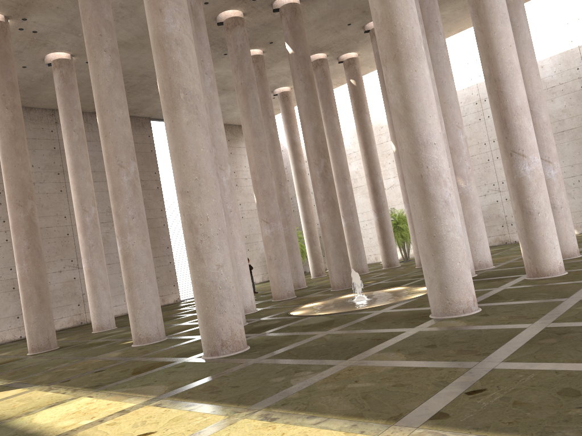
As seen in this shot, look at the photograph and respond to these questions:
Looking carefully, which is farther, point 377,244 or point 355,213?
point 377,244

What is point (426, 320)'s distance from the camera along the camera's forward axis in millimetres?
8683

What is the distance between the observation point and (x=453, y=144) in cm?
1560

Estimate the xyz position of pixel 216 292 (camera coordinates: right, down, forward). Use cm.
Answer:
(-130, 130, 887)

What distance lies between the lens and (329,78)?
23810 millimetres

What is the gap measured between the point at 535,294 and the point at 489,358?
4.28m

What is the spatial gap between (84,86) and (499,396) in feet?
73.3

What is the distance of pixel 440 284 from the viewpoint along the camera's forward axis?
860 cm

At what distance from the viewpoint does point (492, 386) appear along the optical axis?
185 inches

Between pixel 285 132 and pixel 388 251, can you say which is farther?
pixel 285 132

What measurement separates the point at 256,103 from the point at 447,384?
1452 cm

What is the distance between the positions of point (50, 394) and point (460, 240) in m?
7.31

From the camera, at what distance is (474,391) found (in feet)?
15.3

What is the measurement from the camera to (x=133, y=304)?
12370 mm

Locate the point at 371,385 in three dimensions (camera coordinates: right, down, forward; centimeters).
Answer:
(87, 182, 547)

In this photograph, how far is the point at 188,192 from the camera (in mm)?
8994

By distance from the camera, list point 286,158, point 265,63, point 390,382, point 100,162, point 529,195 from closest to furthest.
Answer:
point 390,382
point 529,195
point 265,63
point 100,162
point 286,158

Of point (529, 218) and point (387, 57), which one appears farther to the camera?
point (529, 218)

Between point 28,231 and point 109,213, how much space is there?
10.6m

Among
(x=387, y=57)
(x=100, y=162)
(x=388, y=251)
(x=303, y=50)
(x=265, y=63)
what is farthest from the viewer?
(x=100, y=162)

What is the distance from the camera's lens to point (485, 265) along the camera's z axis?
15.3 m

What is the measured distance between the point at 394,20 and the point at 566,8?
59.8ft

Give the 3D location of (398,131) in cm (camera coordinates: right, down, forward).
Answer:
(191, -155, 899)
